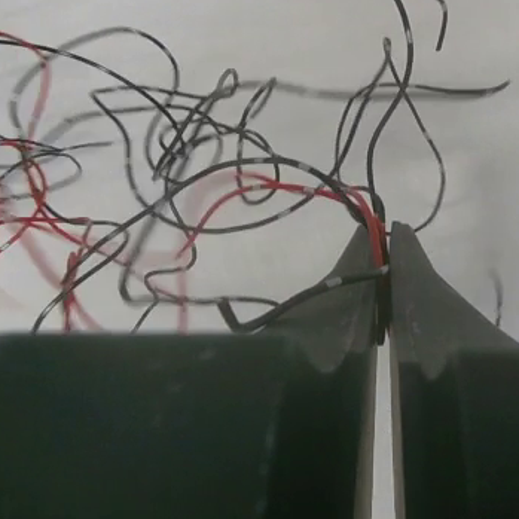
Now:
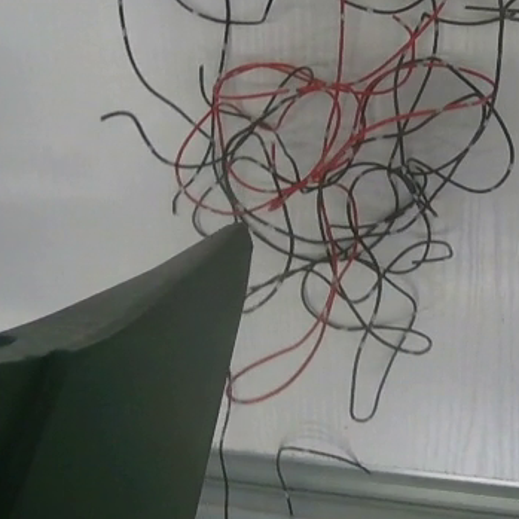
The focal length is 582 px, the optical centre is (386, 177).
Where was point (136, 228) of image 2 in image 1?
hidden
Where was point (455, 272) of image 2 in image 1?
hidden
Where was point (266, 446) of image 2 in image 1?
out of view
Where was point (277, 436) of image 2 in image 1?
out of view
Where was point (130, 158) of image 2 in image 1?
hidden
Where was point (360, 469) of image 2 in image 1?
out of view
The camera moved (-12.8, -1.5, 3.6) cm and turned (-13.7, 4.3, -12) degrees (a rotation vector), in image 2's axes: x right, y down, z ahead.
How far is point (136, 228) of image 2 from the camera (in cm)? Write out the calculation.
Same point in image 1: hidden, so can't triangulate
Depth by eye ≈ 29.3 cm
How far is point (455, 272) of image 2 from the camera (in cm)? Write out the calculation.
Same point in image 1: hidden, so can't triangulate
Depth by eye ≈ 26.6 cm
